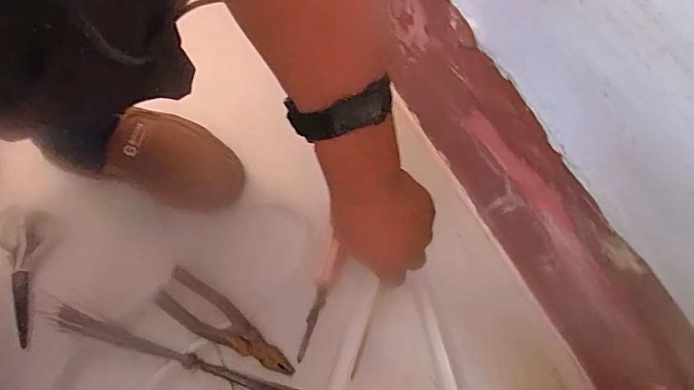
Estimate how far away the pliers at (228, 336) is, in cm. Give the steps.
Edges: (165, 291), (281, 373)
True size across the view ≈ 15.3 cm
Size in pixels = √((281 − 165)² + (373 − 291)²) = 142 px
Focal length ≈ 460 px
Distance = focal length × true size / size in pixels = 460 × 15.3 / 142 = 49.6 cm
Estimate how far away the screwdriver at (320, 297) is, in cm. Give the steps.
Edges: (336, 238), (301, 362)
True size across the view ≈ 14.1 cm
Size in pixels = √((336 − 301)² + (362 − 238)²) = 129 px
Distance = focal length × true size / size in pixels = 460 × 14.1 / 129 = 50.3 cm
